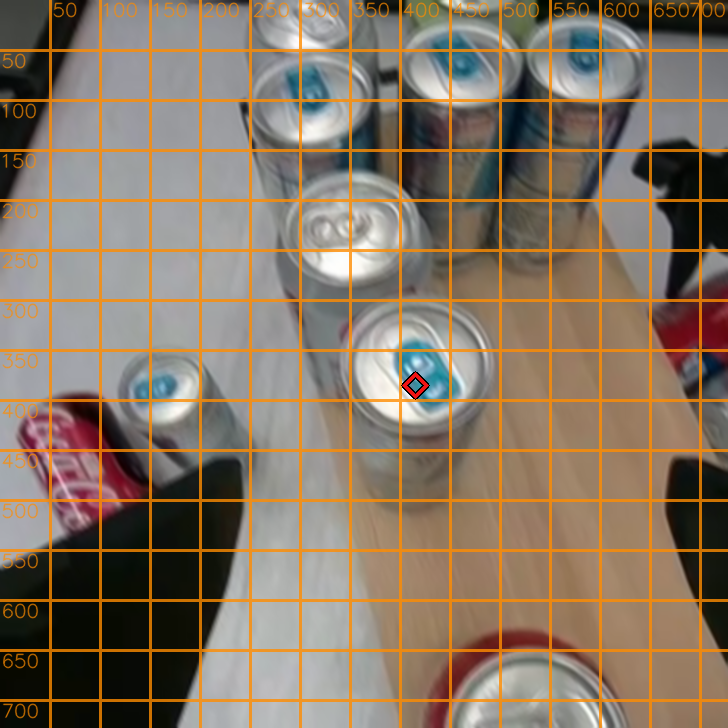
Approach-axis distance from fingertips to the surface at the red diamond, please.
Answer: about 10.8 cm
